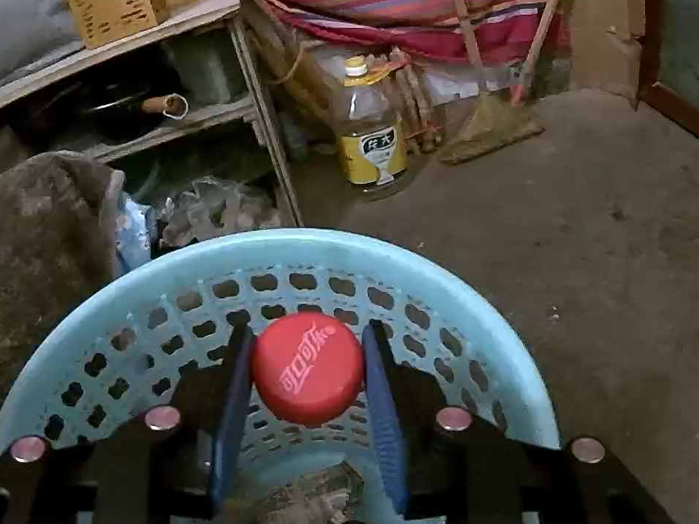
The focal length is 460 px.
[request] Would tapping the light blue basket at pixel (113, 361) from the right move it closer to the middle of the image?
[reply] No
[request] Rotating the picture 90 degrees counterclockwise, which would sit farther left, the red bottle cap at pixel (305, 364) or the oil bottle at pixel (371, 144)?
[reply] The oil bottle
